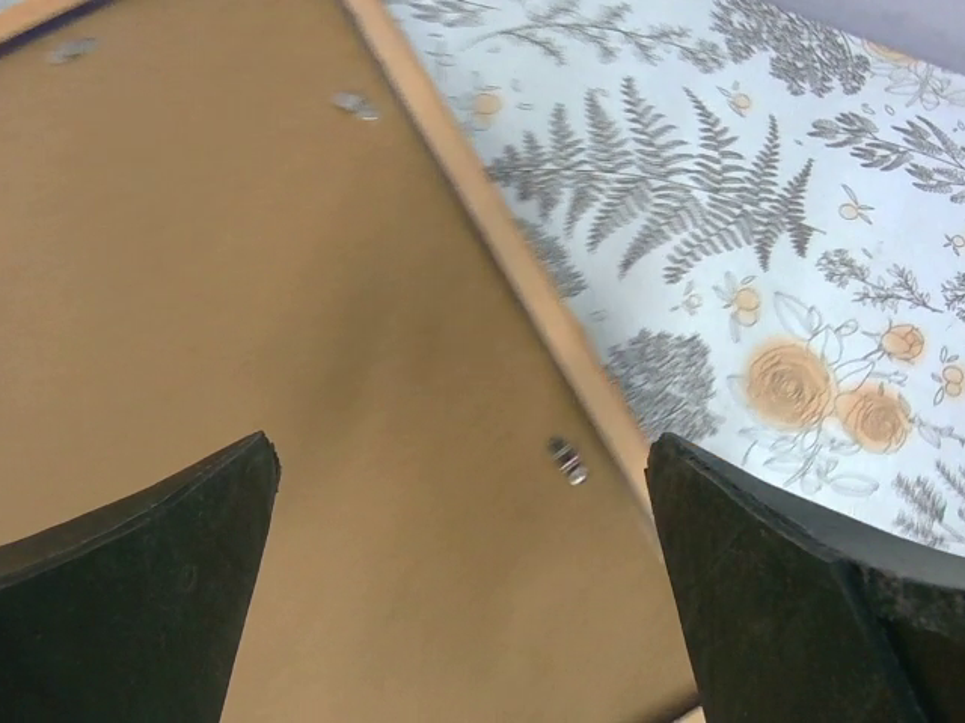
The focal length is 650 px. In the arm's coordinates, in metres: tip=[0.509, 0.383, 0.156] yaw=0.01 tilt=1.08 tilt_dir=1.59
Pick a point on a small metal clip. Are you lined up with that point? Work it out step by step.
Small metal clip: pixel (561, 451)
Going straight down, the gripper lands at: (467, 475)
Error right in the image ≈ 0.042 m
Error up in the image ≈ 0.011 m
Image right, in the arm's axes = (cos(yaw), sin(yaw)) = (cos(0.01), sin(0.01)) = (1.000, 0.010)
Image up, in the arm's axes = (-sin(yaw), cos(yaw)) = (-0.010, 1.000)
Move = error right × image right + error up × image up = 0.042 × (1.000, 0.010) + 0.011 × (-0.010, 1.000) = (0.042, 0.011) m
New position = tip + move = (0.509, 0.383) + (0.042, 0.011) = (0.551, 0.394) m
Length of the move = √(0.042² + 0.011²) = 0.043 m
Lined up (within 0.02 m)? 0.043 ≥ 0.02, so no
